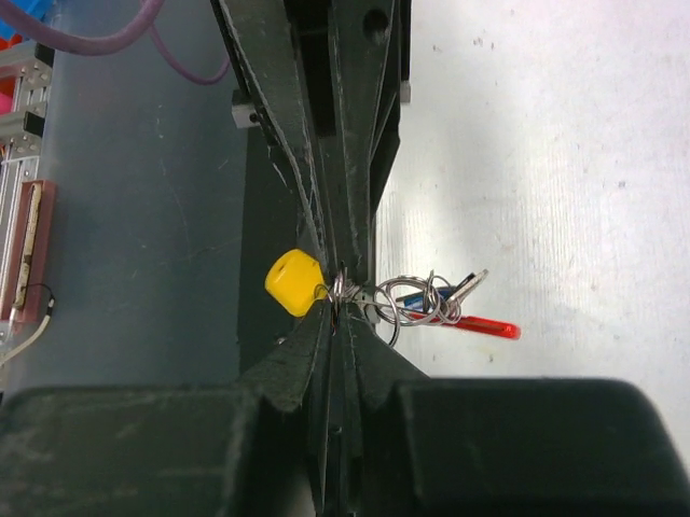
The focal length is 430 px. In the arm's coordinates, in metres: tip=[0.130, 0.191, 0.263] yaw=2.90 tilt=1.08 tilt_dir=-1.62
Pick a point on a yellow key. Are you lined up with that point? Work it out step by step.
Yellow key: pixel (293, 279)
Spot straight below the gripper: (435, 326)
Error right in the picture ≈ -0.018 m
Error up in the picture ≈ 0.012 m
Picture right, in the arm's axes = (cos(yaw), sin(yaw)) = (cos(2.90), sin(2.90)) = (-0.971, 0.239)
Picture up, in the arm's axes = (-sin(yaw), cos(yaw)) = (-0.239, -0.971)
Move = error right × picture right + error up × picture up = -0.018 × (-0.971, 0.239) + 0.012 × (-0.239, -0.971) = (0.015, -0.016) m
Target = tip + move = (0.130, 0.191) + (0.015, -0.016) = (0.145, 0.175) m
Length of the move = √(0.015² + (-0.016)²) = 0.022 m
Lined up (within 0.02 m)? 0.022 ≥ 0.02, so no
